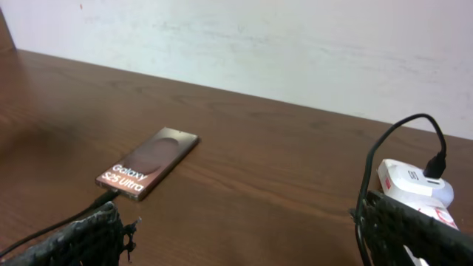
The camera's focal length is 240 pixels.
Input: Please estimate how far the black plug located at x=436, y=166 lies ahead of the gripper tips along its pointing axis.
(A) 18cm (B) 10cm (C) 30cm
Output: A
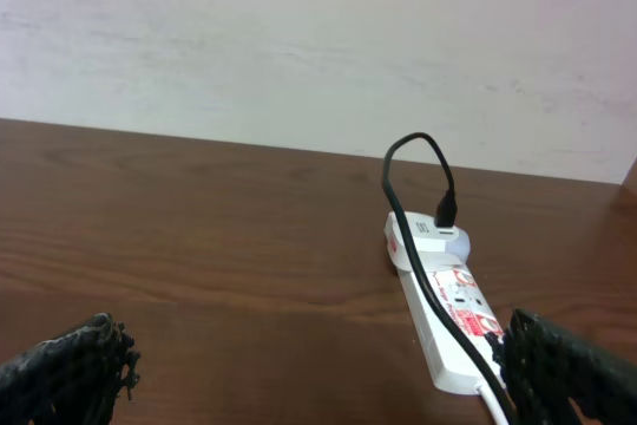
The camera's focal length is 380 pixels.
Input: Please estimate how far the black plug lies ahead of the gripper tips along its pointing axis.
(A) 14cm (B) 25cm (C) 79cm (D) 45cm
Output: B
